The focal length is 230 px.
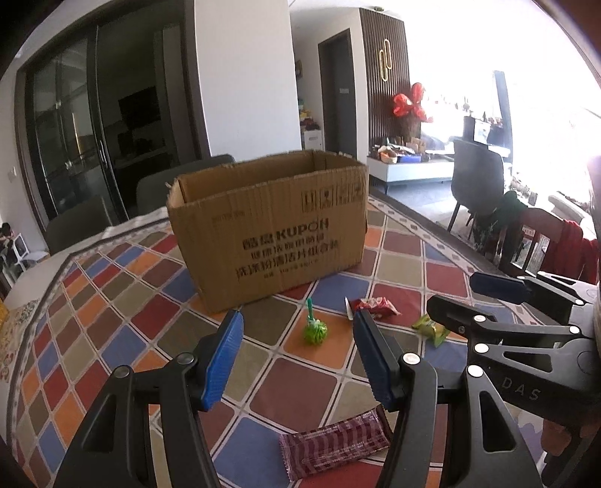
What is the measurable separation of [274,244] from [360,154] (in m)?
2.738

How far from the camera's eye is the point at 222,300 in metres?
0.269

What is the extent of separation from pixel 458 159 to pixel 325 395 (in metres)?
1.447

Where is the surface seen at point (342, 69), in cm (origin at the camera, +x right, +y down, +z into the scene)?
(61.9, -256.5, 238.2)

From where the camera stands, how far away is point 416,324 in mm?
235

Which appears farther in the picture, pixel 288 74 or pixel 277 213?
pixel 288 74

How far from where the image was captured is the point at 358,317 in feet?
0.347

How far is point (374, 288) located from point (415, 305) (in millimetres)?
60

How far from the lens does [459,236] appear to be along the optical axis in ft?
5.343

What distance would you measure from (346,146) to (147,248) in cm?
331.0

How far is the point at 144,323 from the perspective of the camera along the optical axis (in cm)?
26.8

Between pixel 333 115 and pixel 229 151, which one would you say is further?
pixel 333 115

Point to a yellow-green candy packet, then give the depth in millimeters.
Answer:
(430, 329), 218 millimeters

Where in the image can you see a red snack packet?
[374,306]

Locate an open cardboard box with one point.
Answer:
(270, 233)

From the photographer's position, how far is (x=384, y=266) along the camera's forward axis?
1.089ft

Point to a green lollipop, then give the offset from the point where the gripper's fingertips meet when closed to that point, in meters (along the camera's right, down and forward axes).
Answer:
[314,332], offset (0.017, 0.043, 0.094)

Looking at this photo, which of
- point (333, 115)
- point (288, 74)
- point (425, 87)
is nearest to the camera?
point (288, 74)

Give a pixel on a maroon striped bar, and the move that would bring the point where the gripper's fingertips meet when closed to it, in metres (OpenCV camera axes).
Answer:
[334,444], offset (0.030, 0.120, 0.010)

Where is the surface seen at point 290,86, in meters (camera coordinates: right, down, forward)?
(-0.042, -1.065, 1.173)

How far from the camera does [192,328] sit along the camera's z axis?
0.860 feet

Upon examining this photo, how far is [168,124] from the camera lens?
1224 millimetres
